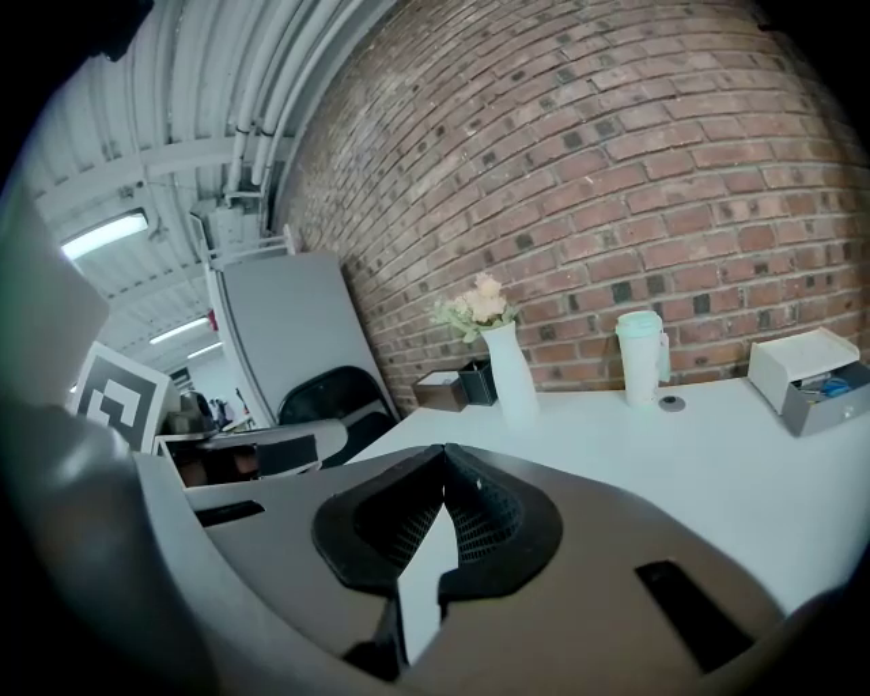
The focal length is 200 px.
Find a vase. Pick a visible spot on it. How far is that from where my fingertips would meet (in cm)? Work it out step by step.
Where the fingertips would meet: pixel (428, 444), depth ≈ 10.7 cm
Vase: pixel (514, 388), depth ≈ 44.3 cm
Forward = object depth − fingertip depth = 44.3 − 10.7 = 33.6 cm
Right of the fingertips ≈ 17.3 cm
Down from the fingertips ≈ 3.8 cm
Straight-line distance = √(forward² + right² + down²) = √(33.6² + 17.3² + 3.8²) = 38.0 cm
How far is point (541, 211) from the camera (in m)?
0.39
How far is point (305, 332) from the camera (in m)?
0.72
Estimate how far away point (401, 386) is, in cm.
100.2
